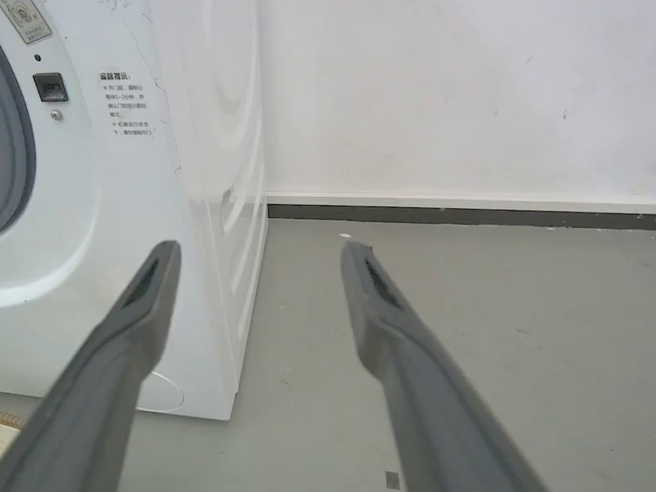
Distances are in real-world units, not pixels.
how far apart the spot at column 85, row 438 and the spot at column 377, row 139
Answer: My estimate is 82.8 cm.
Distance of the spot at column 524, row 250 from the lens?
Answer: Maybe 90.7 cm.
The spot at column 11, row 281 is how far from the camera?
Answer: It's roughly 40.8 cm from the lens.
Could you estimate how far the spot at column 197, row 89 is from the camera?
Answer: Estimated at 33.2 cm.
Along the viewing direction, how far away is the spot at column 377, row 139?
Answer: Maybe 83.7 cm.
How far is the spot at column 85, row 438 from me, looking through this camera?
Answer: Estimated at 5.7 cm.
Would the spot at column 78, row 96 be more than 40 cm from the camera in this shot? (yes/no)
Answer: No
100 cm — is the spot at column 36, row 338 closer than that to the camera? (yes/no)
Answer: Yes
